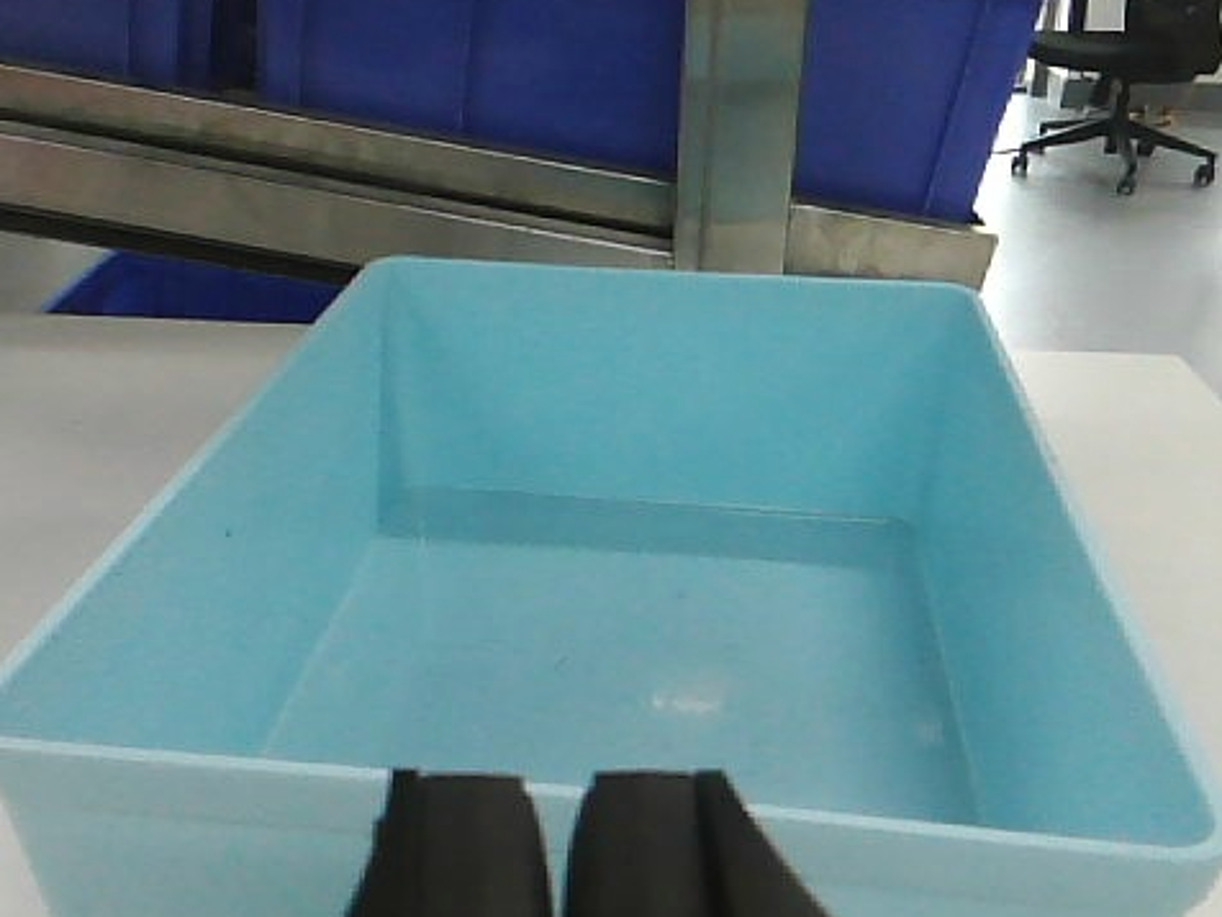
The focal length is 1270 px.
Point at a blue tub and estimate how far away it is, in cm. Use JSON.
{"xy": [627, 635], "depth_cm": 45.6}
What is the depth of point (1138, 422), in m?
0.676
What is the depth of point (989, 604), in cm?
39.9
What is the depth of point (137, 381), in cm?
65.7
